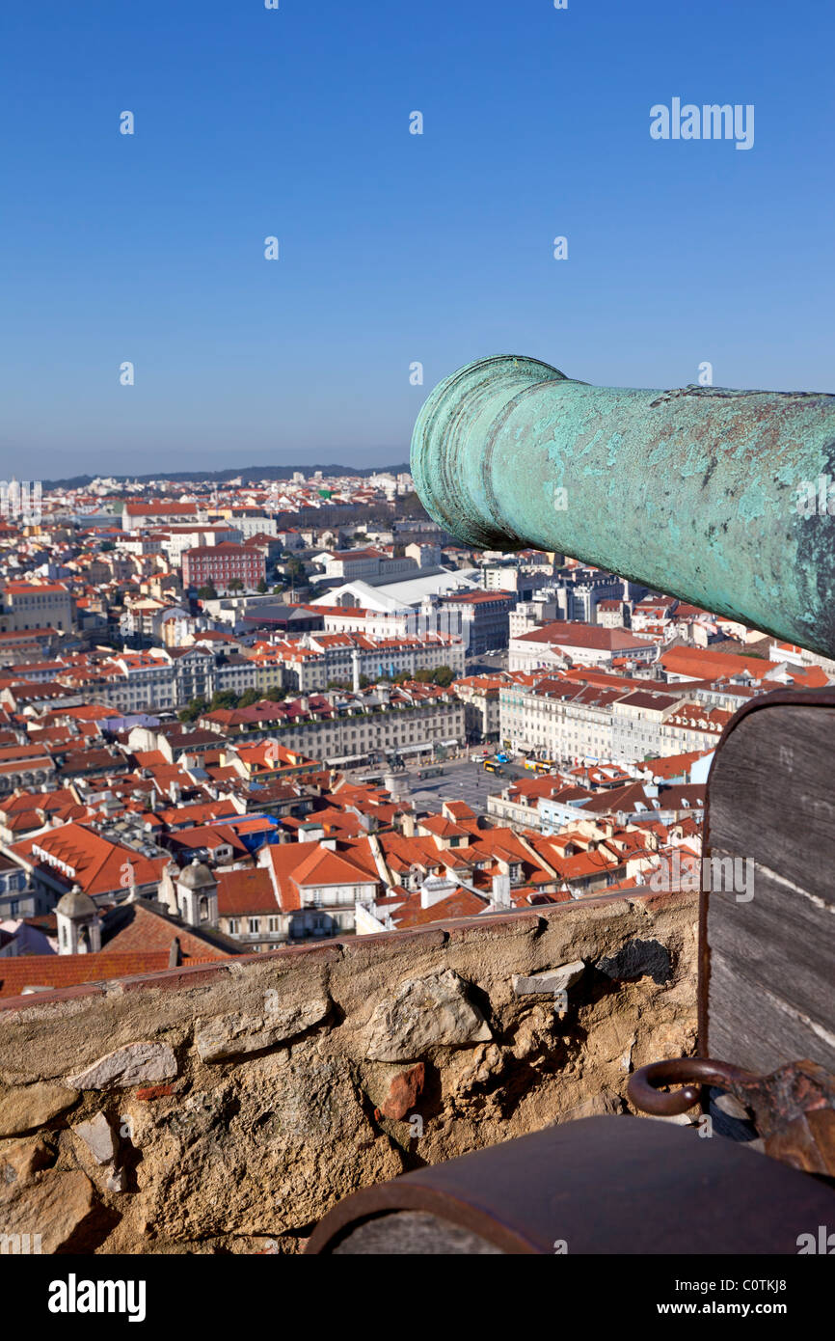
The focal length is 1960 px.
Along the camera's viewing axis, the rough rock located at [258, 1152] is 13 feet out.
